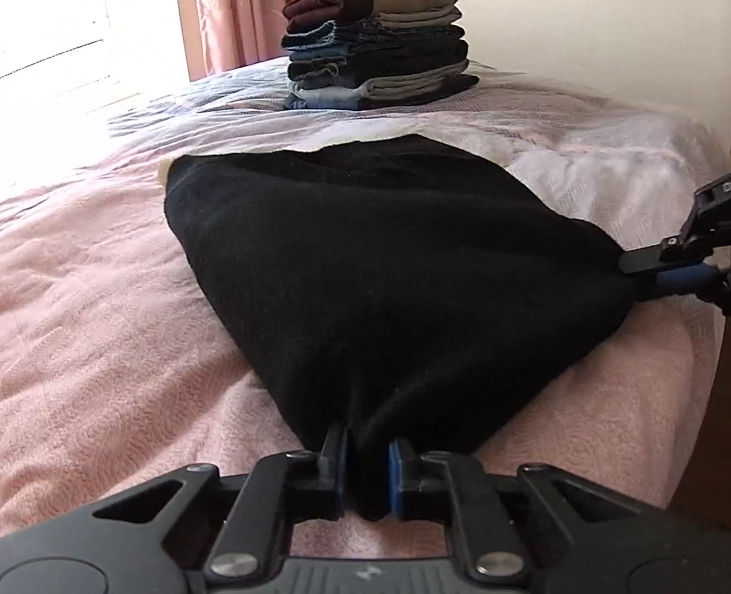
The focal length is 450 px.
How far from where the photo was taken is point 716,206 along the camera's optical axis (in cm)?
16.6

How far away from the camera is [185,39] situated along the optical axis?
1618 mm

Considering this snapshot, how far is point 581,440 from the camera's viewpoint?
0.524 ft

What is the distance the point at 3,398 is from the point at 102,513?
22.2cm

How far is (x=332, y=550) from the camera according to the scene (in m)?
0.13

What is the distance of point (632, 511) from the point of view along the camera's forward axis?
0.07 metres

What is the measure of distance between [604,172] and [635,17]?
1.37 metres

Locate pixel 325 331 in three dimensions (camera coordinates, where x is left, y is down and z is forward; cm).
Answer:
(1.5, 1.3, 17.1)

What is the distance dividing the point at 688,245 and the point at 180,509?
0.772 ft

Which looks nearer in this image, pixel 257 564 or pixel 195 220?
pixel 257 564

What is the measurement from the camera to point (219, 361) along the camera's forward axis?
214 millimetres

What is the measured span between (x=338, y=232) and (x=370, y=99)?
531 millimetres

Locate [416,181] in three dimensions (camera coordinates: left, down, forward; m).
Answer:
(-0.032, -0.074, 0.285)

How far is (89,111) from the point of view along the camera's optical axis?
1940 millimetres

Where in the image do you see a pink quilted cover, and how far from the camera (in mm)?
(47, 364), 227 mm

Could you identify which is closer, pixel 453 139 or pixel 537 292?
pixel 537 292

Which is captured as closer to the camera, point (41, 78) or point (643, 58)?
point (643, 58)

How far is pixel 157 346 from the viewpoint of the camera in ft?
0.73
